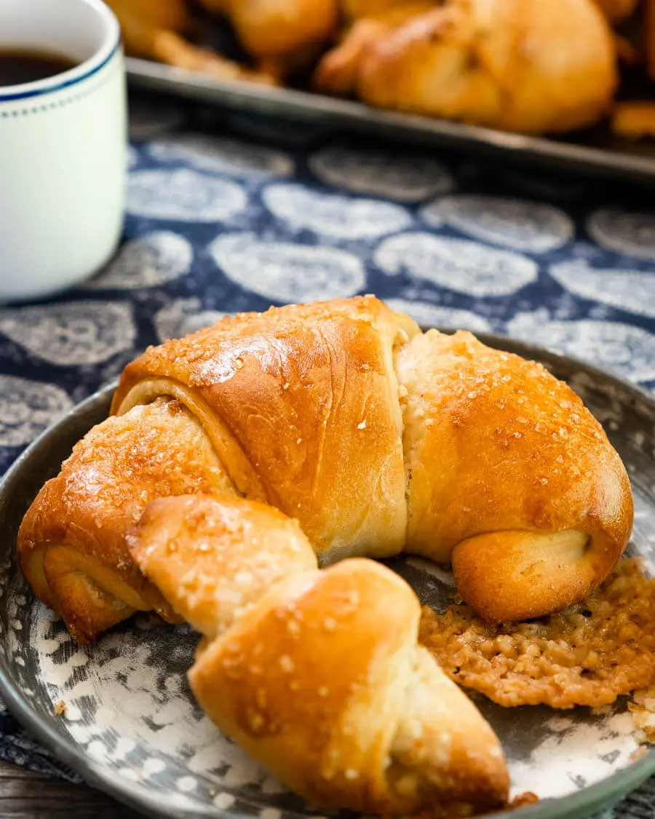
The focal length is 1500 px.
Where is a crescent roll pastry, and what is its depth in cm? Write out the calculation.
Pixel: (342, 459)
Edges: (67, 464), (622, 469)
Apparent span = sqrt((622 - 67)^2 + (469 - 464)^2) = 555 px
Actual span ≈ 12.0 cm
Depth = focal length * actual span / apparent span = 1500 * 12.0 / 555 = 32.4 cm
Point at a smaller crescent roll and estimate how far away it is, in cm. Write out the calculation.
Pixel: (315, 662)
Edges: (148, 509), (492, 806)
Apparent span = sqrt((492 - 148)^2 + (806 - 509)^2) = 454 px
Actual span ≈ 8.6 cm
Depth = focal length * actual span / apparent span = 1500 * 8.6 / 454 = 28.4 cm
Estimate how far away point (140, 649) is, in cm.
32.0
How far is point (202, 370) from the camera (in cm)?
32.7
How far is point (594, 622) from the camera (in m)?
0.33
